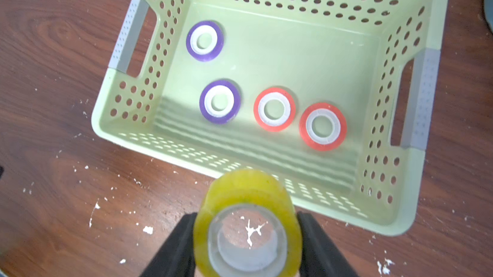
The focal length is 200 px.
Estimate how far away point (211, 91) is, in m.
0.279
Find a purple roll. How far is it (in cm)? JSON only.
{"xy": [220, 87], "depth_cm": 27.8}
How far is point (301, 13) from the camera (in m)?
0.263
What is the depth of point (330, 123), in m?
0.252
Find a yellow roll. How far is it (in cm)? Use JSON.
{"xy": [234, 267], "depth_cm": 8.3}
